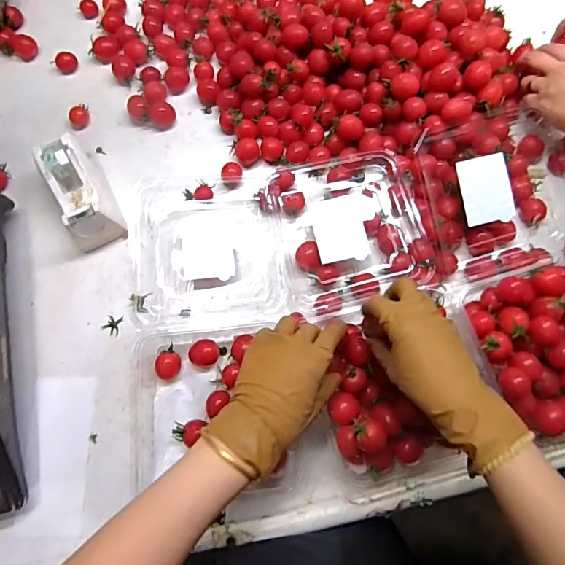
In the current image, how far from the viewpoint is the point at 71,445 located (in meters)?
0.506

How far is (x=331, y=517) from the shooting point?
476 millimetres

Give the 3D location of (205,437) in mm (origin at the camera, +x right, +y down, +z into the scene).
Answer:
(-62, 121, 367)

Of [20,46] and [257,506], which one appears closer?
[257,506]

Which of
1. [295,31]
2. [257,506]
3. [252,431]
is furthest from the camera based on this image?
[295,31]

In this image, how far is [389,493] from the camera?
0.484m

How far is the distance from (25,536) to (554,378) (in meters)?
0.569

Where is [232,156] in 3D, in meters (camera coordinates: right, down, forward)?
(-0.068, -0.172, 0.580)

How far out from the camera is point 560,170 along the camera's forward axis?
0.569m

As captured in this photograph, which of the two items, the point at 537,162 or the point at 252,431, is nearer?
the point at 252,431

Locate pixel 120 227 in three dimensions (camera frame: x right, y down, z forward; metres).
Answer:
(-0.201, -0.070, 0.541)

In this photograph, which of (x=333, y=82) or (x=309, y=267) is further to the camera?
(x=333, y=82)

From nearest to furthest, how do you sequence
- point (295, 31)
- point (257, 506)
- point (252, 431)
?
point (252, 431)
point (257, 506)
point (295, 31)

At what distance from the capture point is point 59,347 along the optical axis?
0.526m

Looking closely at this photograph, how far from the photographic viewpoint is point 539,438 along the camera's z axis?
0.467 meters

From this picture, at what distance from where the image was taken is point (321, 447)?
50.5cm

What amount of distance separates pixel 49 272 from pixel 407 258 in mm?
436

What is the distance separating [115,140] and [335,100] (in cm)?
30.4

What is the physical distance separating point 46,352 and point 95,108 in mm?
334

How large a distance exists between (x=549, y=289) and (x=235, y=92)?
44.3 centimetres

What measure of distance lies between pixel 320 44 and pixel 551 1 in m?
0.390

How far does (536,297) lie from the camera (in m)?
0.489

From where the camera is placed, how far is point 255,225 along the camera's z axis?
536 millimetres
